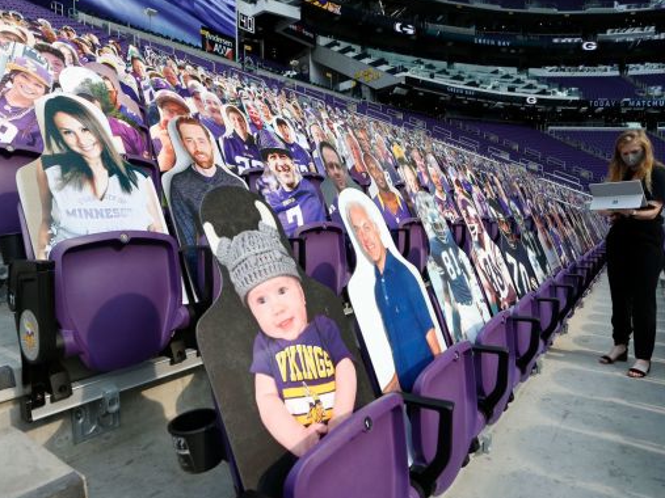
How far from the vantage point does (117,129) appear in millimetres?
2518

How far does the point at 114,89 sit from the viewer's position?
3.08m

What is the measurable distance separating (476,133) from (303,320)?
2965cm

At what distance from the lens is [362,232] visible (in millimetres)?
1409

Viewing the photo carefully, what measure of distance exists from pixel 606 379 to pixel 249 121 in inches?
148

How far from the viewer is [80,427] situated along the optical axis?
1.30 meters

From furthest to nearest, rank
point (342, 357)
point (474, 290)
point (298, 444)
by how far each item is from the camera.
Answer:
1. point (474, 290)
2. point (342, 357)
3. point (298, 444)

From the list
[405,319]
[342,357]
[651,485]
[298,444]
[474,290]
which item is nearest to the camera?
[298,444]

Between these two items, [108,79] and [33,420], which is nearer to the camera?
[33,420]

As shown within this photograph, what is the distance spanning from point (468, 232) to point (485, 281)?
1.91 feet

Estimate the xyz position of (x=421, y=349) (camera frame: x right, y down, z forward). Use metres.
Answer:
(0.27, 0.30, 1.36)

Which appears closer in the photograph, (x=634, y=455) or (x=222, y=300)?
(x=222, y=300)

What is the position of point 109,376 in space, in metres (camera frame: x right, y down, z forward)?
(-0.71, 0.41, 1.38)

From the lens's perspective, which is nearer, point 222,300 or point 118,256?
point 222,300

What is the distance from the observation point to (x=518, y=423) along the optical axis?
6.64ft

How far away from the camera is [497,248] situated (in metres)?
3.10

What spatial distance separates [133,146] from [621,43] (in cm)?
3810

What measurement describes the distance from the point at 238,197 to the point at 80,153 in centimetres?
92

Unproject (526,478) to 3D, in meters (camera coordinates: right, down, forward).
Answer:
(0.67, 0.80, 1.58)

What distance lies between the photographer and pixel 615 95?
30.2m

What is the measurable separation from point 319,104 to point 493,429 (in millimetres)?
12070

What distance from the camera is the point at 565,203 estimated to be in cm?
967

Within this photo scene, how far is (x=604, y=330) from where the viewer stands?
384 cm
